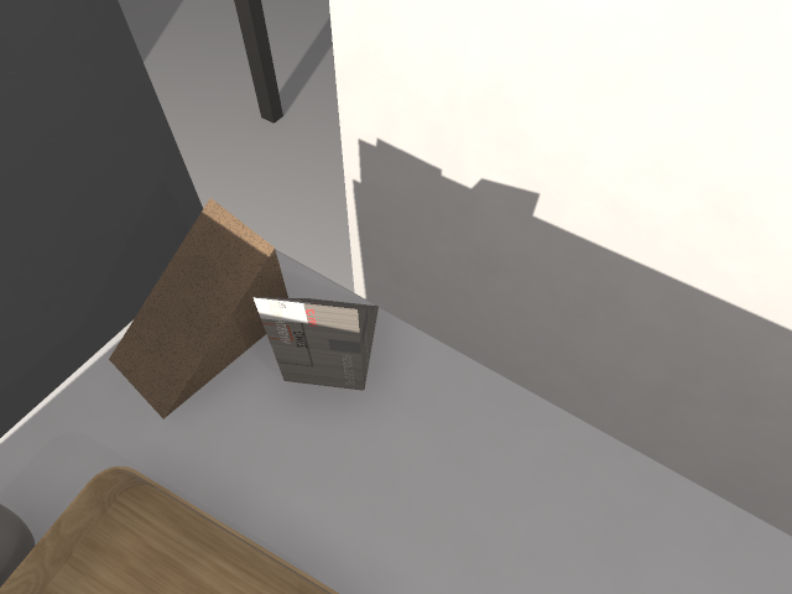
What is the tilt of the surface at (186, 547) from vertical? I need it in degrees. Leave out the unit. 90
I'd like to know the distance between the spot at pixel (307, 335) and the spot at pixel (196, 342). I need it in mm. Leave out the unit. 105
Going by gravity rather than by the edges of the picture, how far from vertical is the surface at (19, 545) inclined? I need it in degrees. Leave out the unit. 6
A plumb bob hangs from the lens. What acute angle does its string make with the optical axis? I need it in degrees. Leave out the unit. 35
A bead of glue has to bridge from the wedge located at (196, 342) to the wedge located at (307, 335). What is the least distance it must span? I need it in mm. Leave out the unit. 9
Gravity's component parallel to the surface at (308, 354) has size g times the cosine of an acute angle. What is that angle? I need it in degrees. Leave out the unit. 0
